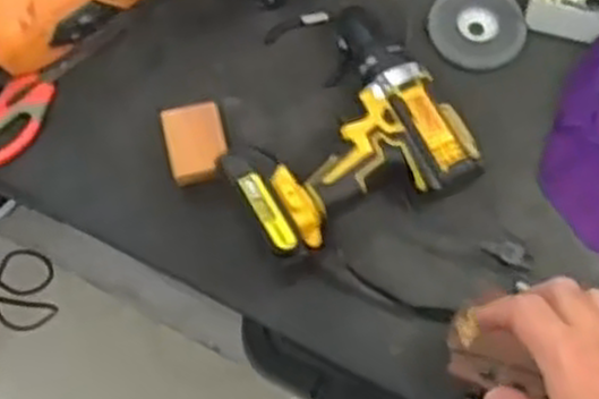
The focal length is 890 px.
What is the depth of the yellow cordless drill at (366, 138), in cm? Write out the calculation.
Edge pixels: (228, 175), (430, 75)
Real size ≈ 19.8 cm
Apparent size = sqrt((430 - 228)^2 + (175 - 75)^2) = 225 px
Depth = focal length * real size / apparent size = 890 * 19.8 / 225 = 78.3 cm
